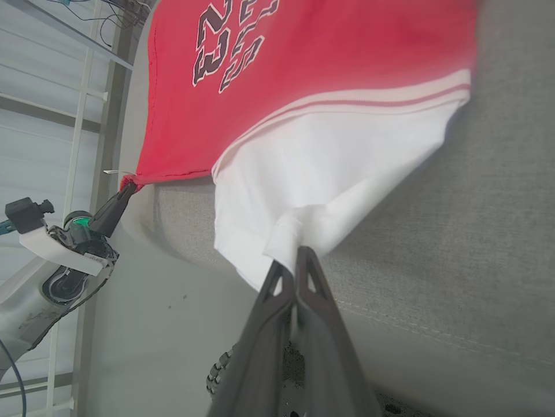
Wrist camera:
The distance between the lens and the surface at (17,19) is 53.9in.
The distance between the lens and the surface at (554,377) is 3.9in.
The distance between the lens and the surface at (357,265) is 6.3in.
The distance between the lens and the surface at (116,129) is 66.9in.
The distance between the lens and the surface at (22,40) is 55.3in.
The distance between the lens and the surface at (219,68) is 10.5in.
